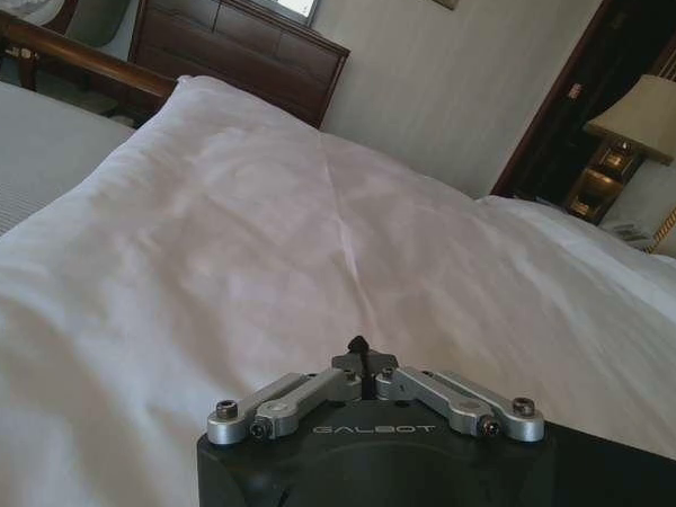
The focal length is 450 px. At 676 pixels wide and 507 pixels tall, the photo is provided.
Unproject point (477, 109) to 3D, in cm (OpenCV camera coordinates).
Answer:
(104.1, -107.3, 333.2)

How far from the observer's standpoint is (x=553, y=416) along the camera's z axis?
0.41 m

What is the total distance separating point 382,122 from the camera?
10.807 ft

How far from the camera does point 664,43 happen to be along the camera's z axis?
3.00 meters

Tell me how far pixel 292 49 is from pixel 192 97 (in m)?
1.77

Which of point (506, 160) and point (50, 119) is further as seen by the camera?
point (506, 160)

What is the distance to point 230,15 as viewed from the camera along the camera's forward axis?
96.74 inches

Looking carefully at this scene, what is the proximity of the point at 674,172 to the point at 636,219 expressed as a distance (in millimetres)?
268

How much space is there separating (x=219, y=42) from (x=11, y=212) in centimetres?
219.2

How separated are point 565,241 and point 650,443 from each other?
935 mm

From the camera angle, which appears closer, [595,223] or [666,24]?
[595,223]

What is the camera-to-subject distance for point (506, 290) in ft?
2.18

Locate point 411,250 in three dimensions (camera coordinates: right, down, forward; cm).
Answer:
(10.7, -0.4, 64.4)

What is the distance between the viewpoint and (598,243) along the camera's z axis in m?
1.21

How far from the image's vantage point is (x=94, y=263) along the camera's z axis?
1.074 feet

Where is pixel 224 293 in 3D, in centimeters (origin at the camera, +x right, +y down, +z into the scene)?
(-9.2, 3.3, 36.3)

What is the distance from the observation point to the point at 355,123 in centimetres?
327.5

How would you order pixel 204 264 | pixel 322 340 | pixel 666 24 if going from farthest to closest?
pixel 666 24 → pixel 204 264 → pixel 322 340

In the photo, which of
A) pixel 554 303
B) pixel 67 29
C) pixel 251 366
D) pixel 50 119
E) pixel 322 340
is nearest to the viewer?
pixel 251 366

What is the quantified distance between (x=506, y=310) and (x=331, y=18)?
288.5 cm

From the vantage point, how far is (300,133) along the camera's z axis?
3.345 feet

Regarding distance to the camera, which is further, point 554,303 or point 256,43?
point 256,43

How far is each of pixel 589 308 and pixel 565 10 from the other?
3.17 metres
